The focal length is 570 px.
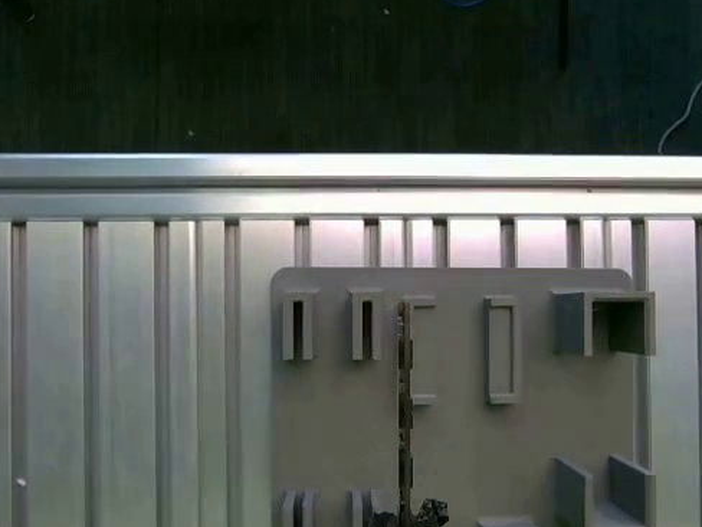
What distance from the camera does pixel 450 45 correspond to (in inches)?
46.69

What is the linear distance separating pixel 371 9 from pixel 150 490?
1.092m

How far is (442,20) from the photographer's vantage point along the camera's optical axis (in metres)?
1.189

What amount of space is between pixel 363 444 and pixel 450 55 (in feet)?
3.402

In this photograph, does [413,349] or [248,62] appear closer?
[413,349]

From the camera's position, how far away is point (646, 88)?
3.951ft

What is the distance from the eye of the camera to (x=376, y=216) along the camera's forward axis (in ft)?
1.083

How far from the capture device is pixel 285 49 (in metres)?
1.172

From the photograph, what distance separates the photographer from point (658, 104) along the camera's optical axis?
1.203m

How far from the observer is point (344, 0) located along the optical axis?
3.882ft

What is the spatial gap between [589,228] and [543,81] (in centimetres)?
96.4

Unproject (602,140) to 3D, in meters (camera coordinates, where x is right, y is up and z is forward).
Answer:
(0.524, 0.256, 1.188)

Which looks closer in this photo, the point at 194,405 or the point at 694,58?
the point at 194,405

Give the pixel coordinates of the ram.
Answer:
(404, 393)

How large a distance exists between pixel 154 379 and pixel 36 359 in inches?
2.60

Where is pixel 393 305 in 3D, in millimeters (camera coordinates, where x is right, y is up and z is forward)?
(24, -24, 316)

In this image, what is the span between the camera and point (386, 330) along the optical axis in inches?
12.28
